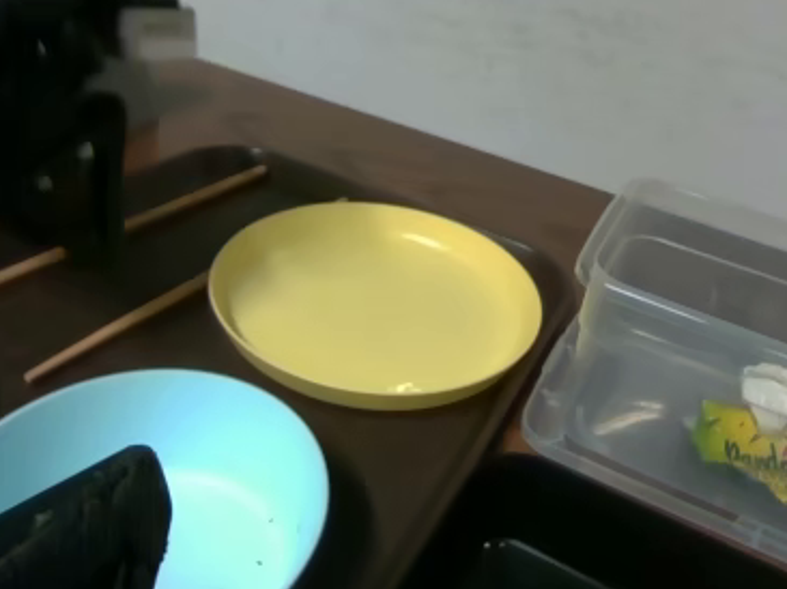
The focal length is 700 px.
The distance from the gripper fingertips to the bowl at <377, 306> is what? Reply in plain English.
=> I estimate 31.8 cm.
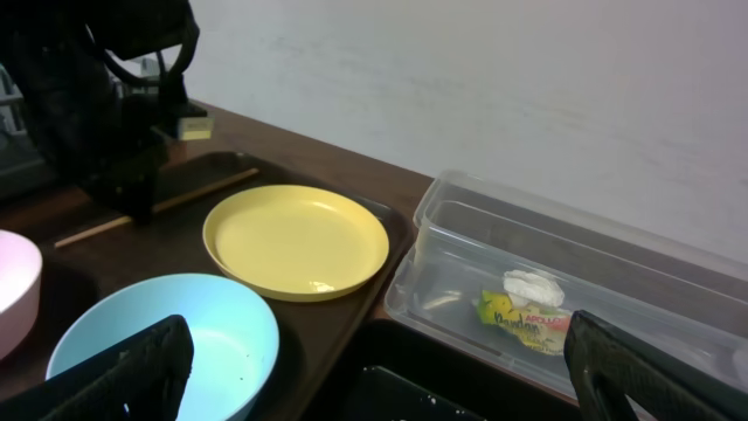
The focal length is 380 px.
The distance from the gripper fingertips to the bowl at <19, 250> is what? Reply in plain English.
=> I estimate 29.6 cm.
